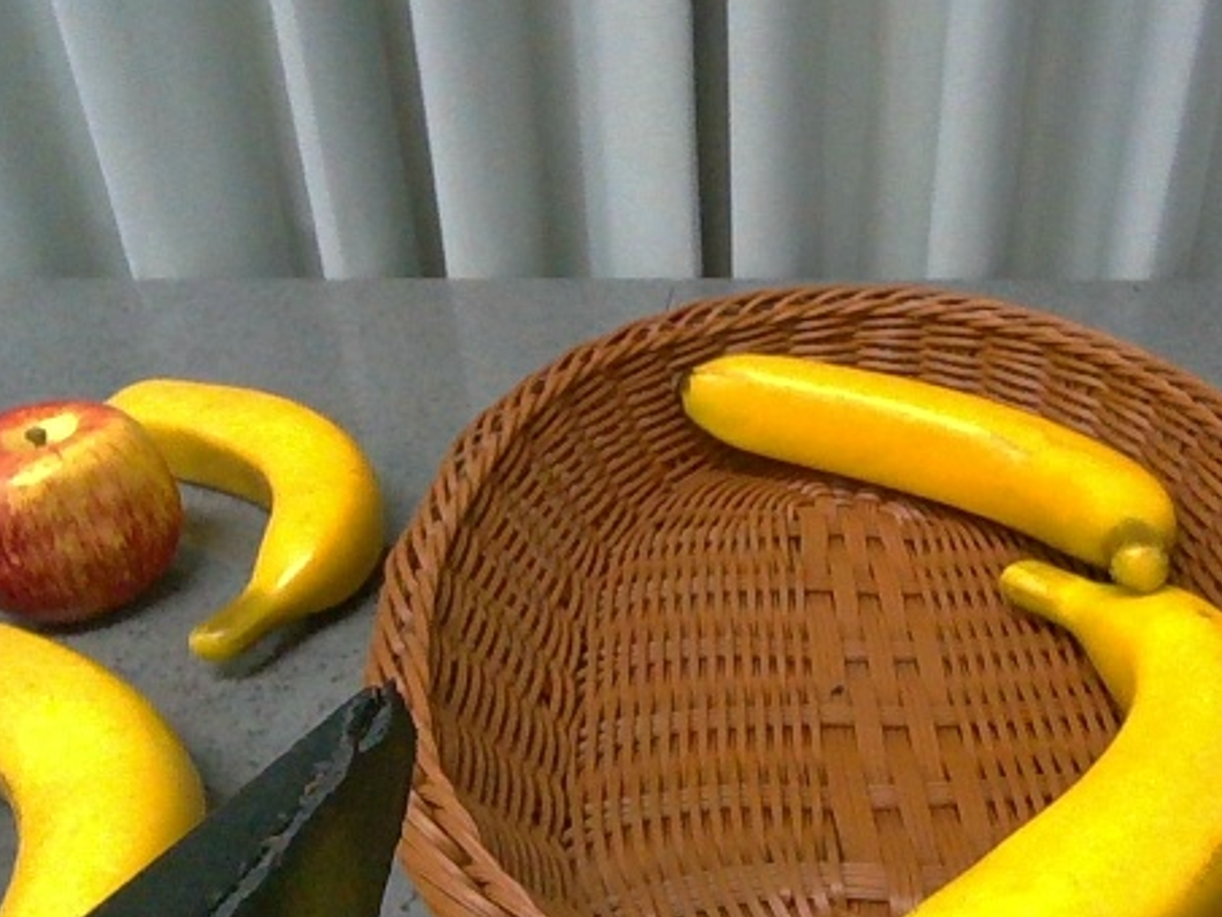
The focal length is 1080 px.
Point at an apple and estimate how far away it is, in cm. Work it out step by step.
Pixel: (57, 516)
Opposite edges: (21, 404), (92, 616)
Apparent span = √((92 − 21)² + (616 − 404)²) = 224 px
Actual span ≈ 7.6 cm
Distance from the camera = focal length × actual span ÷ apparent span = 1080 × 7.6 ÷ 224 = 36.6 cm
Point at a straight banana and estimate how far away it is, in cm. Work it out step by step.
Pixel: (985, 457)
Opposite edges: (702, 364), (1174, 534)
Apparent span = √((1174 − 702)² + (534 − 364)²) = 502 px
Actual span ≈ 17.6 cm
Distance from the camera = focal length × actual span ÷ apparent span = 1080 × 17.6 ÷ 502 = 37.9 cm
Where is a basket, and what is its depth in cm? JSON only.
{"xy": [735, 699], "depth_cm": 31.5}
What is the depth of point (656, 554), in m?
0.376
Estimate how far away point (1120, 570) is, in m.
0.318
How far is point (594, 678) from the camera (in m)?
0.322
